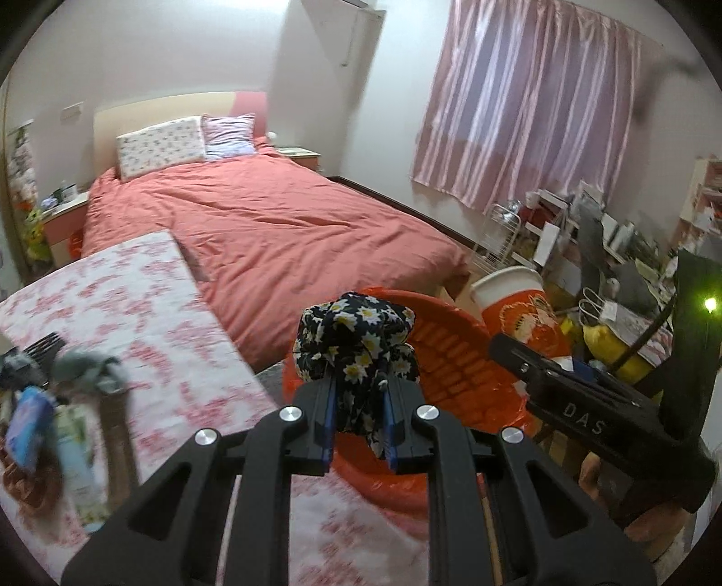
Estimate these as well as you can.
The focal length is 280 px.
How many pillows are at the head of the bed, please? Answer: There are two pillows at the head of the bed.
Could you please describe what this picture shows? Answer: A gripper holds a dark floral cloth near an orange basket in a bedroom, with a bed, a curtained window and a table with a floral cover around it.
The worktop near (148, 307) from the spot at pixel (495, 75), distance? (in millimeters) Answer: 2570 millimetres.
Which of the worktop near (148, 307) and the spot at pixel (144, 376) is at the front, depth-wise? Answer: The spot at pixel (144, 376).
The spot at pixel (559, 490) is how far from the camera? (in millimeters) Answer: 40 millimetres.
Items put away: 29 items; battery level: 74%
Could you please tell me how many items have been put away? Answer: 29 items
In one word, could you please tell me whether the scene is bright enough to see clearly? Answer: Yes
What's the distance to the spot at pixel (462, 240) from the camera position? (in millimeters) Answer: 2400 millimetres.
